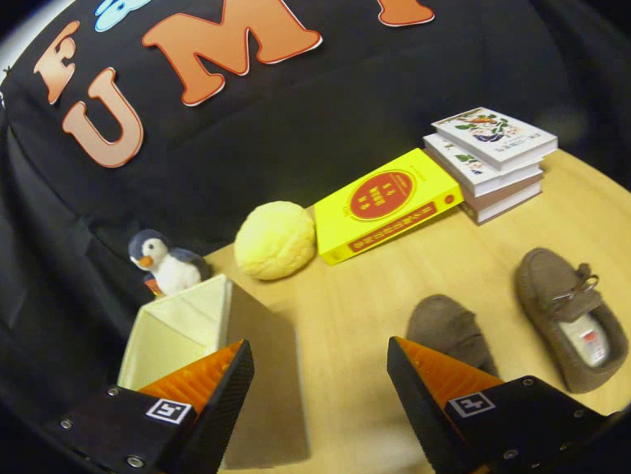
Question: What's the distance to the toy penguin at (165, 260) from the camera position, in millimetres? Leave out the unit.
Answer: 543

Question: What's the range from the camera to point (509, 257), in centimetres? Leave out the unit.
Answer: 32.2

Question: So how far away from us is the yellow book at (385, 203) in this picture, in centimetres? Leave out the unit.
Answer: 45.4

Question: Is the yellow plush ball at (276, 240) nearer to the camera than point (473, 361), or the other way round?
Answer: point (473, 361)

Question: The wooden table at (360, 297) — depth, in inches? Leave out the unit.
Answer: 15.9

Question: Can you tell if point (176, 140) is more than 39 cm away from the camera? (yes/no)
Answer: Yes.

